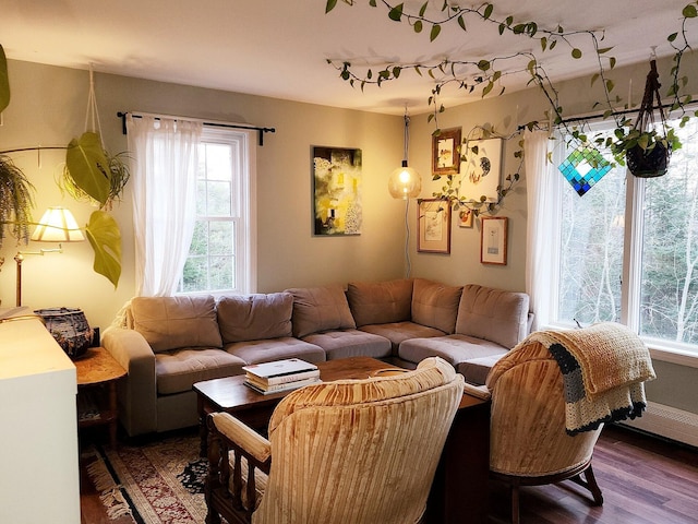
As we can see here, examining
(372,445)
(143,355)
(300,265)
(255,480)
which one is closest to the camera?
(372,445)

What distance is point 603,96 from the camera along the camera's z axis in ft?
12.7

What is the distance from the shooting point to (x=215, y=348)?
13.3 ft

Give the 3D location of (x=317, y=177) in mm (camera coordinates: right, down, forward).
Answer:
(-283, -771, 5012)

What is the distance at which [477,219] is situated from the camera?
4879mm

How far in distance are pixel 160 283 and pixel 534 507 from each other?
2963 millimetres

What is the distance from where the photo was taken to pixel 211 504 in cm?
216

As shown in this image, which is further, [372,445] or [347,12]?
[347,12]

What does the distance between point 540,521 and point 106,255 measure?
2.34 meters

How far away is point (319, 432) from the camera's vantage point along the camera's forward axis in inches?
62.1

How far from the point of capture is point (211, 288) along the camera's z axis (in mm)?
4594

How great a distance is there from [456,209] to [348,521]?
366 cm

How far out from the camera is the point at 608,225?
156 inches

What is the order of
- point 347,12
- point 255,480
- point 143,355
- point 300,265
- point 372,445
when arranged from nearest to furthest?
point 372,445 → point 255,480 → point 347,12 → point 143,355 → point 300,265

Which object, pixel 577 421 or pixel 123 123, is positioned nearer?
pixel 577 421

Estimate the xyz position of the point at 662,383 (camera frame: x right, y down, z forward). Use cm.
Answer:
(207, 80, 364)

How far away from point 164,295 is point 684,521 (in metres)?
3.53

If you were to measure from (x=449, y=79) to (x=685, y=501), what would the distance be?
9.99 feet

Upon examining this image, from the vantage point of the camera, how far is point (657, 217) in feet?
12.1

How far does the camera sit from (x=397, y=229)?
5617 mm

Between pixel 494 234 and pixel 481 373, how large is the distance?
1487mm

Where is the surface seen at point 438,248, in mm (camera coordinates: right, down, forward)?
(861, -130, 5258)

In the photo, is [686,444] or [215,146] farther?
[215,146]
